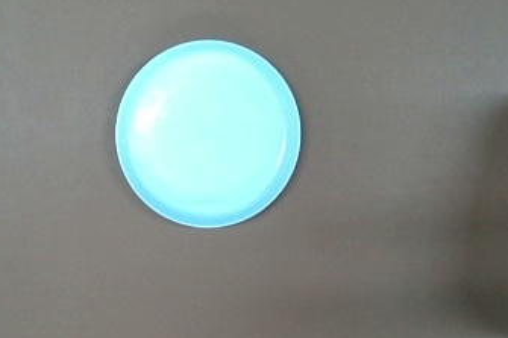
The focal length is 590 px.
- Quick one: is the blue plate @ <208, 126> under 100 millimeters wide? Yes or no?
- no
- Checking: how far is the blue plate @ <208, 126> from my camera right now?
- The depth is 59.9 centimeters.
